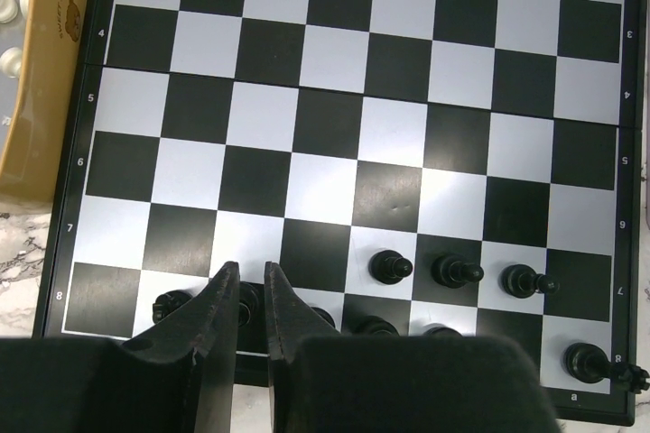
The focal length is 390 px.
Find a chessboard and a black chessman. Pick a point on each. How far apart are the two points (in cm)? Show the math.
Chessboard: at (305, 134), depth ≈ 18.7 cm
Black chessman: at (524, 283), depth ≈ 17.5 cm
Offset in the image plane ≈ 12.0 cm
Depth offset = 18.7 − 17.5 = 1.2 cm
Total distance = √(offset in the image plane² + depth offset²) = √(12.0² + 1.2²) = 12.1 cm
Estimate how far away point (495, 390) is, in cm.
3.2
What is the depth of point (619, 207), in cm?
18.7
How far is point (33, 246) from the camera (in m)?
0.197
